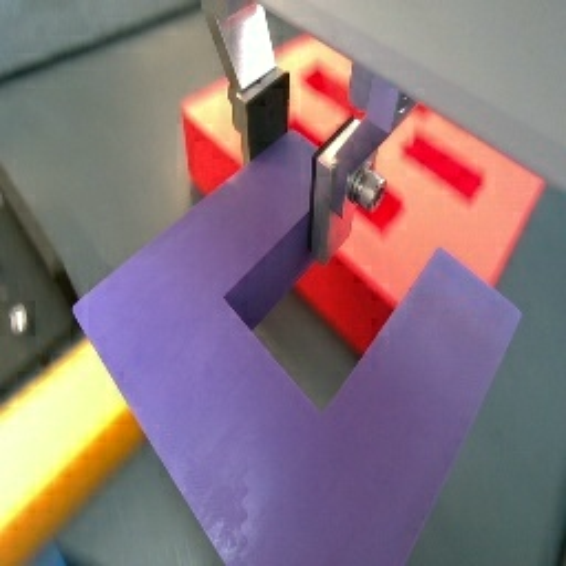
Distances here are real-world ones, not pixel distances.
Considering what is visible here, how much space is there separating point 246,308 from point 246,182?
1.60 inches

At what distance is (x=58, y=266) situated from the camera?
193mm

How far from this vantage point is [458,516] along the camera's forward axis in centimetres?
19.4

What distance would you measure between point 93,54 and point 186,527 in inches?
15.95

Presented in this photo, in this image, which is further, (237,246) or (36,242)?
(36,242)

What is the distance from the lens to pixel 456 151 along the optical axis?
0.27 meters

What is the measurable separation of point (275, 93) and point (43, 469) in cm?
16.1

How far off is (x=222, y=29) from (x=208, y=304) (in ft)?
0.25

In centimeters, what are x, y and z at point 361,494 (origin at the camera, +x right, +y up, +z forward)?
(2.2, -4.1, 8.8)

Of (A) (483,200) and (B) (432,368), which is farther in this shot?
(A) (483,200)

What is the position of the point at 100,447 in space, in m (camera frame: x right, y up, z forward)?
(-0.088, -0.062, 0.170)

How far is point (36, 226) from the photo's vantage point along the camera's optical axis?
0.668ft

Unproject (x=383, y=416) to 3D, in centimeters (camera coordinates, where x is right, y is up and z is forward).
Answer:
(3.1, -2.9, 9.8)

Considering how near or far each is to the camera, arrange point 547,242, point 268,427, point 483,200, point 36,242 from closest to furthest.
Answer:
point 268,427 < point 36,242 < point 483,200 < point 547,242

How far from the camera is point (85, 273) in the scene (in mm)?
252

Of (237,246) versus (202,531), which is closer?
(237,246)

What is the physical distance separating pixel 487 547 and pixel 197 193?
10.83 inches

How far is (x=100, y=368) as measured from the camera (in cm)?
17.3

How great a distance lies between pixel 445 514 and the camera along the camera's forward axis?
0.19 meters

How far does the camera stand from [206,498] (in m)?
0.09

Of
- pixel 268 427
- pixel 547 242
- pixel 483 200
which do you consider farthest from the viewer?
pixel 547 242

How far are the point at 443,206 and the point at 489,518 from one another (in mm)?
148

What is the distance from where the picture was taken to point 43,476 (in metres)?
0.15
